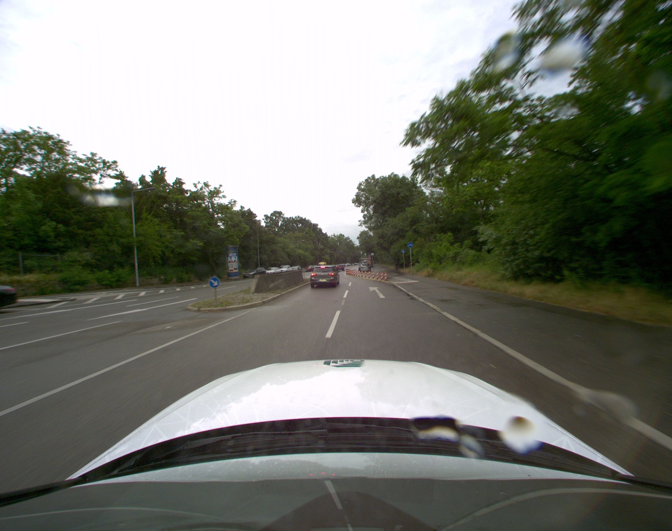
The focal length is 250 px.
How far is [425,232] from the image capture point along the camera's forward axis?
2988 centimetres

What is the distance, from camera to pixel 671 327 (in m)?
4.70

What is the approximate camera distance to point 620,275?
711 centimetres

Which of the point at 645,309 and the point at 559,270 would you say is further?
the point at 559,270

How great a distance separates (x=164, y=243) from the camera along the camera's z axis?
2689cm

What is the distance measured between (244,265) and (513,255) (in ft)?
140

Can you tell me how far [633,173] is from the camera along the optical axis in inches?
175

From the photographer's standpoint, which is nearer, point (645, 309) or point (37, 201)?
point (645, 309)

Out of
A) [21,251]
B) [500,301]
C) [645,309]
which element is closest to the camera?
[645,309]

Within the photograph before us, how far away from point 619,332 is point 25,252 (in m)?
29.9

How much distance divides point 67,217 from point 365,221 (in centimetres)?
4967

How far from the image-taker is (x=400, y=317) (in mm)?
7145

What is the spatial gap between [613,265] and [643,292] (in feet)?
3.89

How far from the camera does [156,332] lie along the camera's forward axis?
19.6ft

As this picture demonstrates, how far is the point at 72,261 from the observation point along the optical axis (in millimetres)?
18194

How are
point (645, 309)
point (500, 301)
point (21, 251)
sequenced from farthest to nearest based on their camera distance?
1. point (21, 251)
2. point (500, 301)
3. point (645, 309)

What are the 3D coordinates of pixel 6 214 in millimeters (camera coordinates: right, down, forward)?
(-23002, -3370, 17296)

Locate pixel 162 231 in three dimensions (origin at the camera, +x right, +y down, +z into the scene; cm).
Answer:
(-1694, -303, 2397)

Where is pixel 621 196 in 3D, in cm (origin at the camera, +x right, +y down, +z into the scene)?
(533, -127, 477)

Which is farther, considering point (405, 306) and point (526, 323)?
point (405, 306)

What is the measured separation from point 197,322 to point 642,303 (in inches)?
443

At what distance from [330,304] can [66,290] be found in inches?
756

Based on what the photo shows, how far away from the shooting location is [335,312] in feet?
27.1
